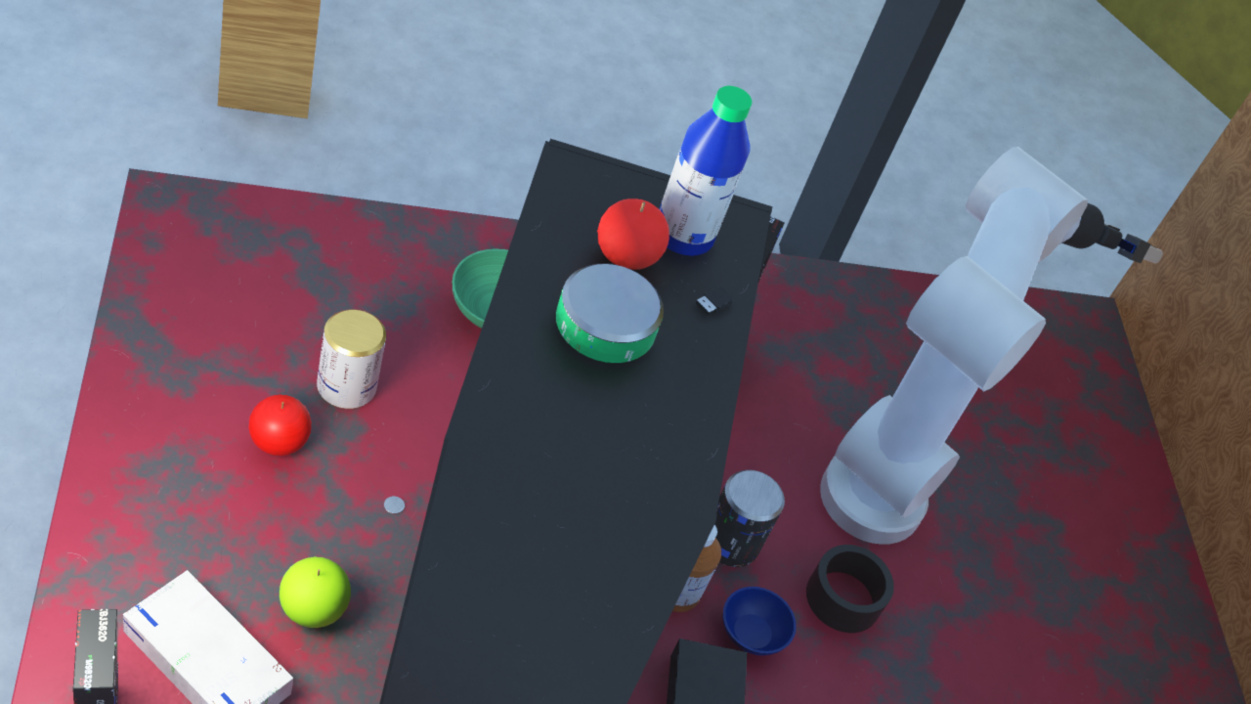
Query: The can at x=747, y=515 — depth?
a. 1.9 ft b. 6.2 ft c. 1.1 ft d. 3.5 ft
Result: b.
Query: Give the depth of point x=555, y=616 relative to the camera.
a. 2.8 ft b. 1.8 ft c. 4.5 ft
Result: c.
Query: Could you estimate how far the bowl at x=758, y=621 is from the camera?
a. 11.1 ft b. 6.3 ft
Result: b.
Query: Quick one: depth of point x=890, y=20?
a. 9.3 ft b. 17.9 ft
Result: a.
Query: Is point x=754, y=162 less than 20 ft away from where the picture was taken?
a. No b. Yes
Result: b.
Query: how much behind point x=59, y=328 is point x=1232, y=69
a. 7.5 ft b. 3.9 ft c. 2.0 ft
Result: b.
